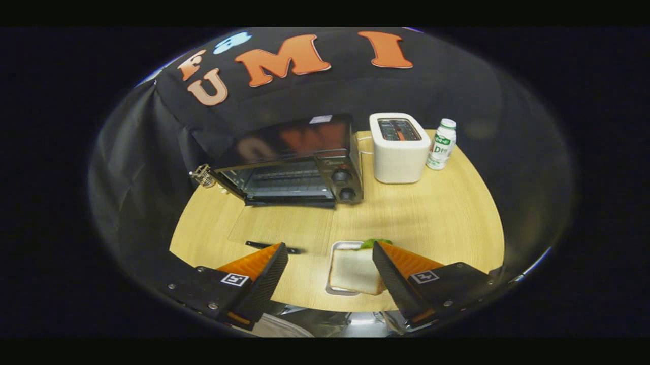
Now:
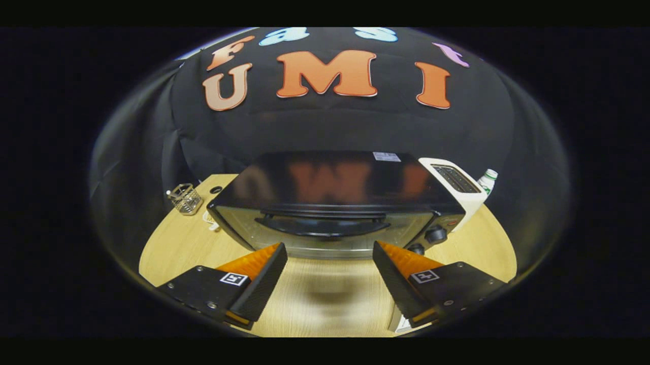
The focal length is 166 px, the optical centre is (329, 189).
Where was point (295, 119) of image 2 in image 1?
[278, 95]
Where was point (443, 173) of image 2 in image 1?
[387, 125]
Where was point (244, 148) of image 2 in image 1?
[246, 125]
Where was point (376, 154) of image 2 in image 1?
[314, 118]
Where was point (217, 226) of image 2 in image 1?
[228, 188]
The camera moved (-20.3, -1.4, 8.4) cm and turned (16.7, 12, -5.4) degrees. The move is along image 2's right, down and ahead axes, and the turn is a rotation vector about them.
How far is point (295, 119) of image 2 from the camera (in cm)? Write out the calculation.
Same point in image 1: (278, 95)
Lens distortion: too large to triangulate
Depth ≈ 60.7 cm
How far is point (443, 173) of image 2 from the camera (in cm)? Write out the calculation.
Same point in image 1: (387, 125)
Lens distortion: too large to triangulate
Depth ≈ 34.6 cm
